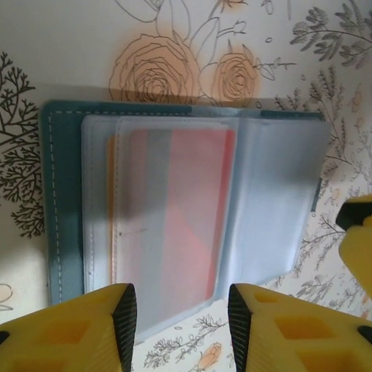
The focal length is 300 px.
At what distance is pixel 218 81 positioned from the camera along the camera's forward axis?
0.131 meters

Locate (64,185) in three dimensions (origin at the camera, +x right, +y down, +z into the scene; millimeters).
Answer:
(-39, 0, 97)

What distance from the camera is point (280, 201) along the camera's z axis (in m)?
0.164

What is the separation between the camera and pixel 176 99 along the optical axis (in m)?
0.121

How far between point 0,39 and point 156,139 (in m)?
0.053

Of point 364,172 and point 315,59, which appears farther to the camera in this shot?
point 364,172

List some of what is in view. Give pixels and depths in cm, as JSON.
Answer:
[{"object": "credit cards", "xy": [194, 201], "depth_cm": 12.6}, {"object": "card holder", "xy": [66, 201], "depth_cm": 9.8}]

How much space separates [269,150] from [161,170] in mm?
61

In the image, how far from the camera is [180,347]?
16.7cm

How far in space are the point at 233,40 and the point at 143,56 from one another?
0.045 m

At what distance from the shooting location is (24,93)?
8.8 centimetres

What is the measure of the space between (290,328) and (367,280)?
0.071 m

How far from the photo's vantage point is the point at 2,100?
0.085 meters

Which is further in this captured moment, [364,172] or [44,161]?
[364,172]

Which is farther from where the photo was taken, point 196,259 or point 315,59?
point 315,59

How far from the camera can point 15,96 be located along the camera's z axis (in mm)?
87

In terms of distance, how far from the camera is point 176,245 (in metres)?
0.126

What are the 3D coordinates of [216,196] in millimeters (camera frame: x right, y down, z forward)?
(13, 5, 133)
